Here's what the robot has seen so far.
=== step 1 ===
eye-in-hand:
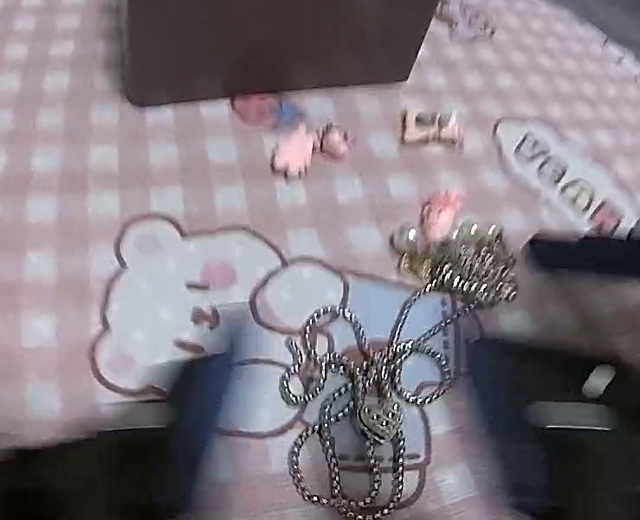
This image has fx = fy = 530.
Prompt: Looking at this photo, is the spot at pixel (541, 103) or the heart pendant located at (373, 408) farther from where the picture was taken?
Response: the spot at pixel (541, 103)

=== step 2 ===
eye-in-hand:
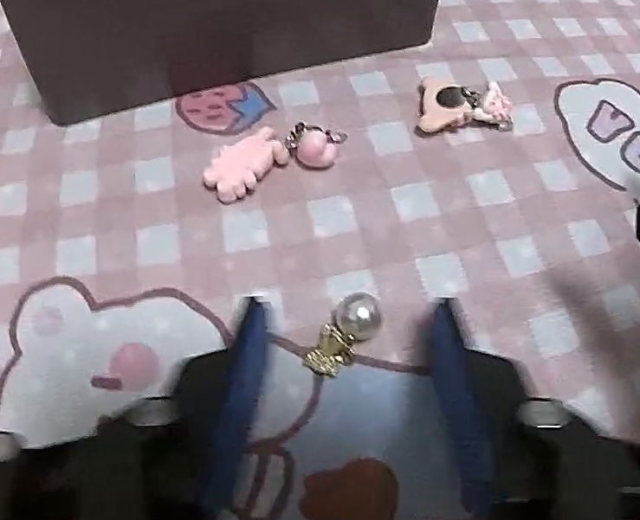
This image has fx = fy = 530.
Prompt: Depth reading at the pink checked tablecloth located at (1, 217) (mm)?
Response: 142 mm

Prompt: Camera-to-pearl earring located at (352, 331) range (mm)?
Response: 130 mm

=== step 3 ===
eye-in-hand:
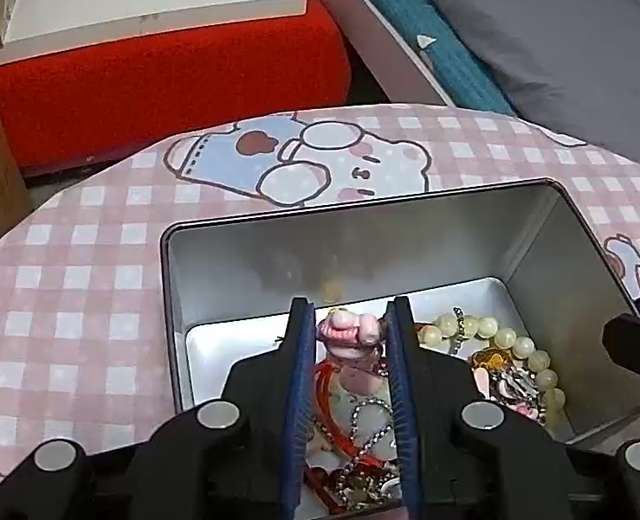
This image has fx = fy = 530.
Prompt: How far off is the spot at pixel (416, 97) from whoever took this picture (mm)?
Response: 914 mm

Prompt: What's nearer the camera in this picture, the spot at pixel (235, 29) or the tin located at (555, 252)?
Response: the tin located at (555, 252)

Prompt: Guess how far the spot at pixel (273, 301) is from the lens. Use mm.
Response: 207 mm

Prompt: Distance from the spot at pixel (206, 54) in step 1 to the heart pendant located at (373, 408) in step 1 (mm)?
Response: 149 mm

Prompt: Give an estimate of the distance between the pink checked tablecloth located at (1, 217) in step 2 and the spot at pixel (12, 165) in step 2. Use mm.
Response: 20 mm

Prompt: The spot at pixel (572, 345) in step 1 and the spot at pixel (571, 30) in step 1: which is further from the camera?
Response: the spot at pixel (571, 30) in step 1

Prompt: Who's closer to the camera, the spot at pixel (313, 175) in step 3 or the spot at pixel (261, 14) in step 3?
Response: the spot at pixel (313, 175) in step 3

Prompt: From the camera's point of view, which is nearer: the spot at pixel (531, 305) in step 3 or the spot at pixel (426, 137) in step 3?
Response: the spot at pixel (531, 305) in step 3

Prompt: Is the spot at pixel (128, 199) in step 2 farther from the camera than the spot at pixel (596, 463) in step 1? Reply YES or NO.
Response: YES

